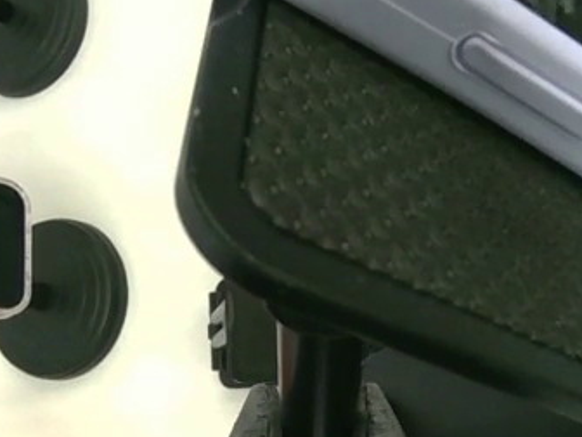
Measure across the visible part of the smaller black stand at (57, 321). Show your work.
Physical size ≈ 11.0 cm
Edges: (32, 375), (100, 231)
Size in the image = sqrt((100 - 32)^2 + (375 - 231)^2) = 159 px
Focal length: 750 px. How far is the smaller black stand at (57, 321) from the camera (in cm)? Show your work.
Distance from the camera = focal length * physical size / size in the image = 750 * 11.0 / 159 = 51.9 cm
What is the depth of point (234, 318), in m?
0.367
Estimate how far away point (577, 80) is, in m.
0.076
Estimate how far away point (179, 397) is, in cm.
48.8
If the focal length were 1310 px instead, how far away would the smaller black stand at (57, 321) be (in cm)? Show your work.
Distance from the camera = focal length * physical size / size in the image = 1310 * 11.0 / 159 = 90.6 cm
